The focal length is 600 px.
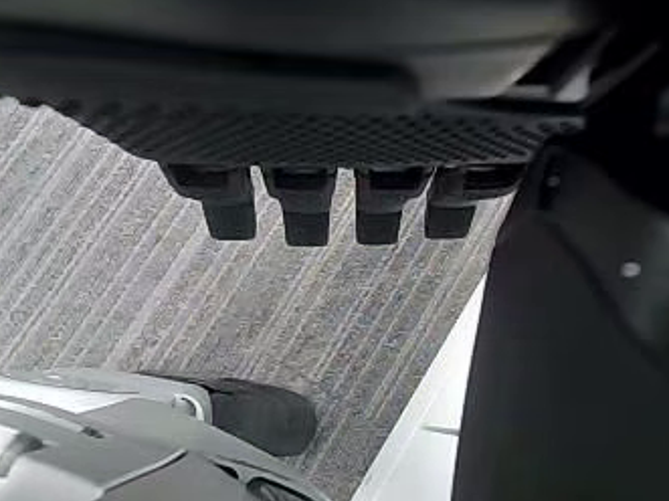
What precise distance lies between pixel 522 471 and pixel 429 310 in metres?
0.558

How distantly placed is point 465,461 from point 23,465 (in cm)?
5.7

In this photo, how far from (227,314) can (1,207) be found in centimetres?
23.0

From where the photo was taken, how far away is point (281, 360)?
1.914ft

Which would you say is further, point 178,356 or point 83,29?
point 178,356

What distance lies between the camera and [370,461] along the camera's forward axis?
1.901 ft

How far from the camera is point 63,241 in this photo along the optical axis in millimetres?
575

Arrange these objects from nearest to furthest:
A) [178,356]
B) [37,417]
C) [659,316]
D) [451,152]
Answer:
[659,316] → [451,152] → [37,417] → [178,356]

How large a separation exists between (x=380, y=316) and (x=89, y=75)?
0.558m

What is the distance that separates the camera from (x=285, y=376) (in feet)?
1.909

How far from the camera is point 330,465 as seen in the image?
22.58 inches

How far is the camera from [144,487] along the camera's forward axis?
0.247 ft

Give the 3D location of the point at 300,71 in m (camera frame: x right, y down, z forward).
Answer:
(-0.003, -0.016, 0.056)

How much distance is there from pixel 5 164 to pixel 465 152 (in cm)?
60.6

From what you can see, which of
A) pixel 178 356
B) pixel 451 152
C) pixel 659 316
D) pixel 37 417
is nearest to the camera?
pixel 659 316

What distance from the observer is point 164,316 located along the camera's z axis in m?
0.575

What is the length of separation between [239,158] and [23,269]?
0.556m

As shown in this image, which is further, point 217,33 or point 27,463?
point 27,463

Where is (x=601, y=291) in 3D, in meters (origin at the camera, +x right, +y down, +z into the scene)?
(0.024, 0.004, 0.054)

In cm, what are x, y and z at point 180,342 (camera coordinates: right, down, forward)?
(-14.7, 8.8, 57.4)

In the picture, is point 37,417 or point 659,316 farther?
point 37,417

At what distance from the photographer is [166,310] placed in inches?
22.71

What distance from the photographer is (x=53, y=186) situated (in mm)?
583
